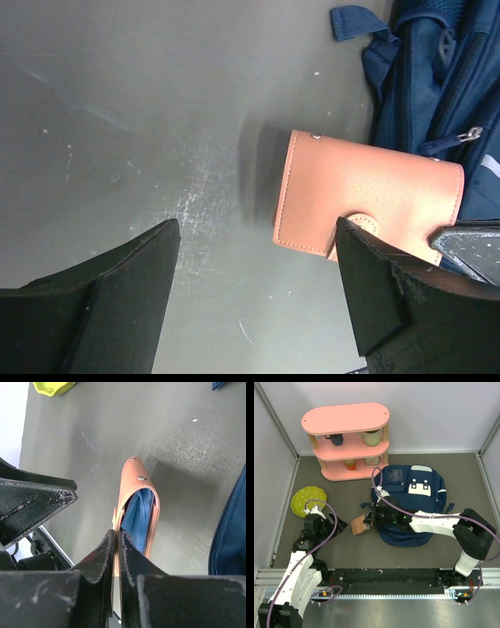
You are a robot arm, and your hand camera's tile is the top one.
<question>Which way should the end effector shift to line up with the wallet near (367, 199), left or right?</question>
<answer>Right</answer>
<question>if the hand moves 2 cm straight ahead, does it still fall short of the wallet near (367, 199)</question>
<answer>Yep</answer>
